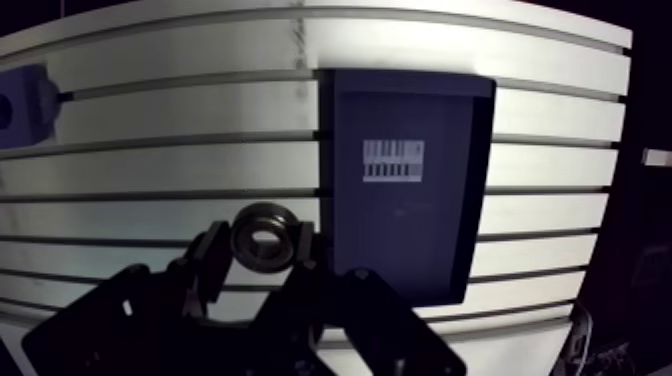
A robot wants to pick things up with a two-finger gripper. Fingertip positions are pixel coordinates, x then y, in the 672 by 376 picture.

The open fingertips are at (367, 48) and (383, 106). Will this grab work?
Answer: Yes

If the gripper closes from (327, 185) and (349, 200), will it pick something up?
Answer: No

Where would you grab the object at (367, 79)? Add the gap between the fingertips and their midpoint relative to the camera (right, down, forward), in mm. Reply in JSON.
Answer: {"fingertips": [[450, 167], [506, 148]], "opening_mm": 54, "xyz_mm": [124, -34, 307]}

